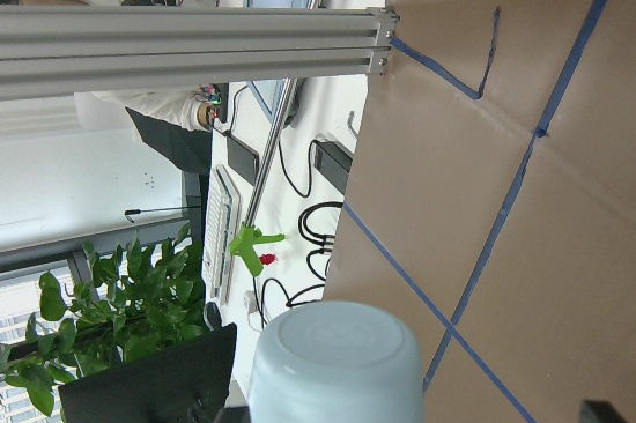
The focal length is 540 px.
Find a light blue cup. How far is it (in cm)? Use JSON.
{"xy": [335, 386], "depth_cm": 16.2}
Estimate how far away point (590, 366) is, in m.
0.46
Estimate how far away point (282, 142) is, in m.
1.03
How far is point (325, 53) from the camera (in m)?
0.53
